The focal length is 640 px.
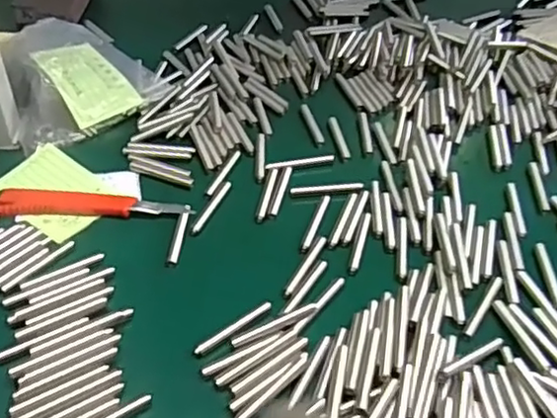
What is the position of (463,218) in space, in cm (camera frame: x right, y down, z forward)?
(13.9, 0.7, 49.2)

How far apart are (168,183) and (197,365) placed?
17.3 cm

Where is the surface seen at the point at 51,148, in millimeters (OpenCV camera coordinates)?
(-193, -52, 540)

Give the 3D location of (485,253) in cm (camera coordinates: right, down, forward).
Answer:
(14.7, 3.1, 46.8)

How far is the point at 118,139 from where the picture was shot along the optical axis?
554 mm

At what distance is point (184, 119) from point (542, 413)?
361 mm

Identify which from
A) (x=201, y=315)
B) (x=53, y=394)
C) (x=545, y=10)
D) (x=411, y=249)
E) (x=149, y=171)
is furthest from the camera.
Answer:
(x=545, y=10)

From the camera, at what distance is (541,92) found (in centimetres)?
62.0

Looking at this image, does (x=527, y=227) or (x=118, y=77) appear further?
(x=118, y=77)

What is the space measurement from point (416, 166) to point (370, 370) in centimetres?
19.7

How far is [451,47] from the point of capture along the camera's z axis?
2.174 feet

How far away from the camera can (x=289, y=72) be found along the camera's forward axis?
0.642m

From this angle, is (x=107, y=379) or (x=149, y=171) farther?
(x=149, y=171)

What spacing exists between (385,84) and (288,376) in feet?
1.121

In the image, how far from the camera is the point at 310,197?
51.1 cm

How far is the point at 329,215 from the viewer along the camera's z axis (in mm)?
494

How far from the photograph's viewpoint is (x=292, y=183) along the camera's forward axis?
0.523 m

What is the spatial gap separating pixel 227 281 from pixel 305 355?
0.259 feet

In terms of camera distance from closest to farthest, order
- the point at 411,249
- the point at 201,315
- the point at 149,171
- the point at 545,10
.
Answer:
the point at 201,315 → the point at 411,249 → the point at 149,171 → the point at 545,10

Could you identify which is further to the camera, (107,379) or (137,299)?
(137,299)

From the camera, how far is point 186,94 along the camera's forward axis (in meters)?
0.597

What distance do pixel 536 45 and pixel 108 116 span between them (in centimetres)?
44.4

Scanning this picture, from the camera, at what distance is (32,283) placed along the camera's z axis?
43.7 cm
